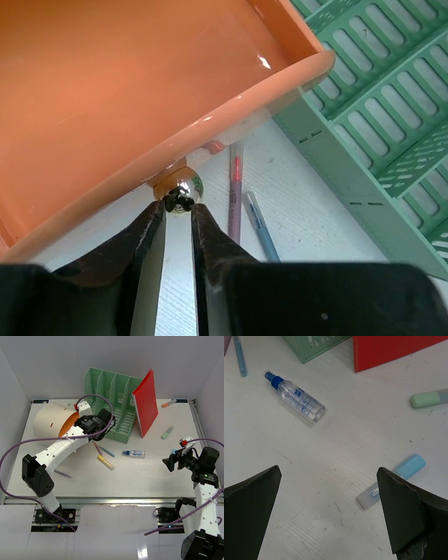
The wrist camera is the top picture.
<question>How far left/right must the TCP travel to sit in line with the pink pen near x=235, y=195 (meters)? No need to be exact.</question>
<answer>0.05 m right</answer>
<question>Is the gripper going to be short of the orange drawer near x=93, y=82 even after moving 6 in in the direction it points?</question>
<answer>no</answer>
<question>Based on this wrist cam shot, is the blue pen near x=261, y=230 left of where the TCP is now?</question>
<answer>no</answer>
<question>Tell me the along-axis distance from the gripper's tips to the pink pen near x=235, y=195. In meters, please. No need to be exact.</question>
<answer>0.12 m</answer>
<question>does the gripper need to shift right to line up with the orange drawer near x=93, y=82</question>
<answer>no</answer>
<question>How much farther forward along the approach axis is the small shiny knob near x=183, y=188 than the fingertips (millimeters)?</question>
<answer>8 mm</answer>
